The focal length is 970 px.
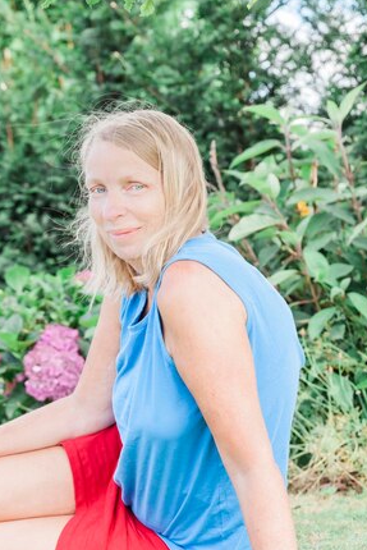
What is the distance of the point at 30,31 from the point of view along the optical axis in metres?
6.46

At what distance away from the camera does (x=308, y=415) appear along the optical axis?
4.07 metres

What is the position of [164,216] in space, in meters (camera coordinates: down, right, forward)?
(-0.15, -0.05, 2.44)

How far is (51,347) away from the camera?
14.2 ft

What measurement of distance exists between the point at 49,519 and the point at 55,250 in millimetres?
3333

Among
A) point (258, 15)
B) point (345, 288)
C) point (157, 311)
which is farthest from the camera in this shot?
point (258, 15)

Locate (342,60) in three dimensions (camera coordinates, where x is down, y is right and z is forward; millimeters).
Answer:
(-1106, 819, 5064)

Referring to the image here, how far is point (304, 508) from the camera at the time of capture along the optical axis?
11.4ft

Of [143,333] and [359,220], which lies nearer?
[143,333]

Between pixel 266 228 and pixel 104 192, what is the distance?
6.43 ft

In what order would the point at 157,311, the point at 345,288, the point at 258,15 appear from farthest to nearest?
1. the point at 258,15
2. the point at 345,288
3. the point at 157,311

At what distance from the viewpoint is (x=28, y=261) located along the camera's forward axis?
5982 millimetres

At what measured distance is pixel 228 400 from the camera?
6.92 ft

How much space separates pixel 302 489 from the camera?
147 inches

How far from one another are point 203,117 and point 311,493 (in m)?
2.60

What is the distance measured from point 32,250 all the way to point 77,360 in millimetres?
1896

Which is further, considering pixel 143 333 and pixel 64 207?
pixel 64 207

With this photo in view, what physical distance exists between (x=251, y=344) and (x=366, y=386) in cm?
173

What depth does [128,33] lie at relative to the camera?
5855 millimetres

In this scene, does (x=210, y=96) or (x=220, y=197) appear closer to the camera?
(x=220, y=197)

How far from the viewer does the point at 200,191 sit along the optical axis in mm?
2489

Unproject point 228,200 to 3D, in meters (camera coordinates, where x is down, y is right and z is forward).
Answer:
(-0.35, 0.21, 4.55)

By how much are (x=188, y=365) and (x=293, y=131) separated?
2.62m
